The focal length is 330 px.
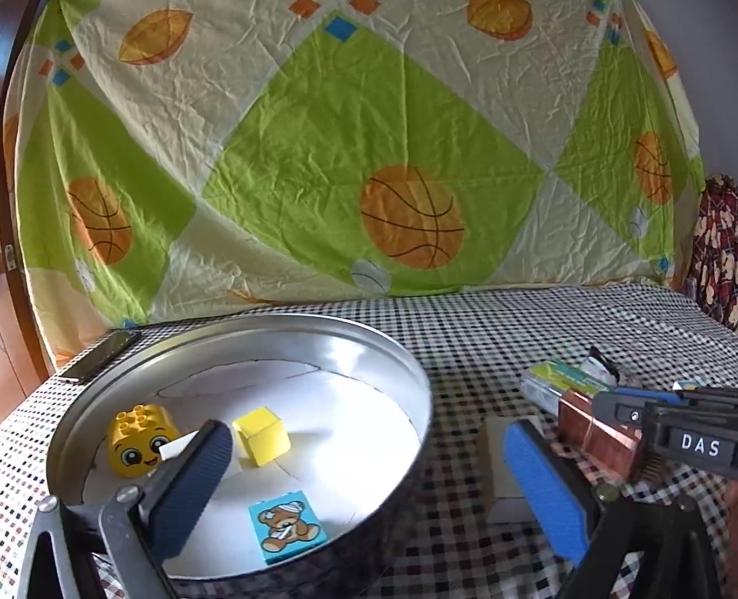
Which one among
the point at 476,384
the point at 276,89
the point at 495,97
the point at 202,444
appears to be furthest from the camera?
the point at 495,97

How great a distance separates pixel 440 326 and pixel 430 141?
265mm

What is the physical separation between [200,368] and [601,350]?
45.4cm

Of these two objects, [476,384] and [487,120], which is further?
[487,120]

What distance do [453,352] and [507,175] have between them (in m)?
0.301

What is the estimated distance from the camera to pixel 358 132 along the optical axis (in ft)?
1.379

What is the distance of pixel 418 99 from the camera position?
0.411m

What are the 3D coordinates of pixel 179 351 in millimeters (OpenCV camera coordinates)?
(-188, 48, 286)

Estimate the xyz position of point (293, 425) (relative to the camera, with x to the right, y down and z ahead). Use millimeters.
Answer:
(-60, 99, 244)

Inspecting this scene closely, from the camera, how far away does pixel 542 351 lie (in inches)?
13.36

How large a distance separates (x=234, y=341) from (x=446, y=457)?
228 mm

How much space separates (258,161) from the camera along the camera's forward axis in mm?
418

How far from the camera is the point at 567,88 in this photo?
413mm

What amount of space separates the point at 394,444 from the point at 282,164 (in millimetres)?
386

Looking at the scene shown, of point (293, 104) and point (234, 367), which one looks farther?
point (293, 104)

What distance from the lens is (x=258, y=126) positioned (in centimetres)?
40.4

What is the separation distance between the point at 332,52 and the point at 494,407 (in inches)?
19.34

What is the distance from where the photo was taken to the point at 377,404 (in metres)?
0.262

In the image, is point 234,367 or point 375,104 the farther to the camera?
point 375,104

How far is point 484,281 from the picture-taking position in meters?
0.528

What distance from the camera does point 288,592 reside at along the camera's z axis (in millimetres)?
85

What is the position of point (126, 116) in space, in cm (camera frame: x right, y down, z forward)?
(-38.5, -30.7, 36.3)

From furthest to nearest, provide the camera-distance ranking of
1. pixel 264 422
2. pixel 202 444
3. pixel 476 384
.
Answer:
pixel 476 384, pixel 264 422, pixel 202 444
